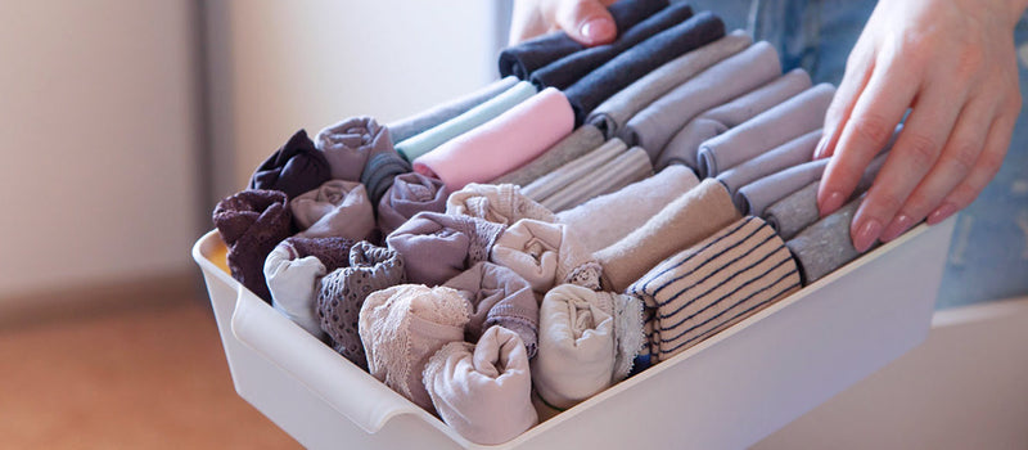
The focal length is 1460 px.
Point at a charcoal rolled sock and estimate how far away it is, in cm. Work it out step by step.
Location: (641, 62)
Edge pixels: (571, 102), (718, 18)
Apparent size = √((718 − 571)² + (102 − 18)²) = 169 px
Physical size ≈ 10.5 cm
Distance = focal length × physical size ÷ apparent size = 1460 × 10.5 ÷ 169 = 90.7 cm
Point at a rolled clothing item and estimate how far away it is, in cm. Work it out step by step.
Location: (715, 286)
Edge pixels: (646, 325), (784, 244)
Apparent size = √((784 − 646)² + (325 − 244)²) = 160 px
Physical size ≈ 8.0 cm
Distance = focal length × physical size ÷ apparent size = 1460 × 8.0 ÷ 160 = 73.0 cm
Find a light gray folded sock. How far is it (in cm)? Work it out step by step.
Location: (700, 97)
Edge pixels: (625, 142), (776, 52)
Apparent size = √((776 − 625)² + (142 − 52)²) = 176 px
Physical size ≈ 10.6 cm
Distance = focal length × physical size ÷ apparent size = 1460 × 10.6 ÷ 176 = 87.9 cm
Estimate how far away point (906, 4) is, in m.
0.844
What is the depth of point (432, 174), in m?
0.806
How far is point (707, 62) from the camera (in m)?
0.907
